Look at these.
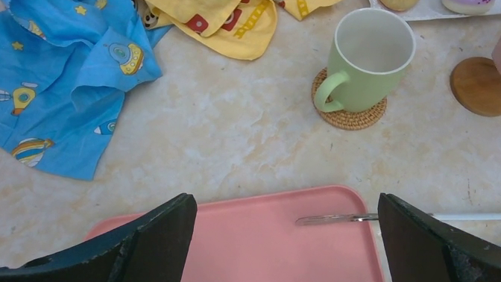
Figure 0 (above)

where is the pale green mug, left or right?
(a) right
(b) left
(a) right
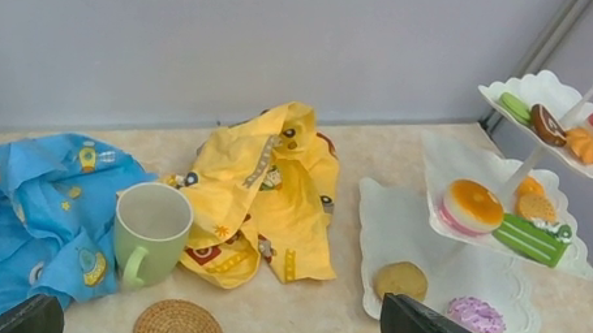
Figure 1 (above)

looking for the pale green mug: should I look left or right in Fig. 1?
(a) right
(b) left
(b) left
